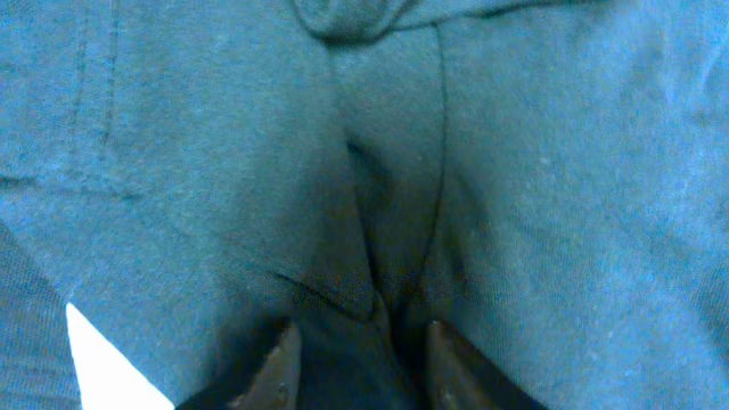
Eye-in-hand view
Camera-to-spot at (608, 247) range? 0.096 metres
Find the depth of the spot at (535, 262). 0.095 metres
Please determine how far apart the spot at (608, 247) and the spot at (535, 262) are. 0.020 metres
